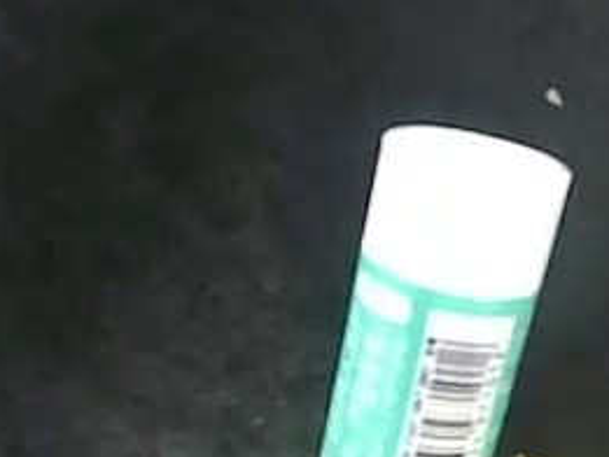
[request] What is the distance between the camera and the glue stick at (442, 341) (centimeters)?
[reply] Approximately 11.9 centimeters
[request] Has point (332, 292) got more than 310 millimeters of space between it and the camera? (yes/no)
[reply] No
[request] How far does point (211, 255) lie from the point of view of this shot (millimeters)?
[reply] Approximately 134 millimeters
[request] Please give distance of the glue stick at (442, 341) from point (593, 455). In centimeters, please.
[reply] Approximately 3.2 centimeters
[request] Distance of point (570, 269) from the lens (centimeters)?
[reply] Approximately 12.7 centimeters
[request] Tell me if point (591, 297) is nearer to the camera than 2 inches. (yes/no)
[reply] No
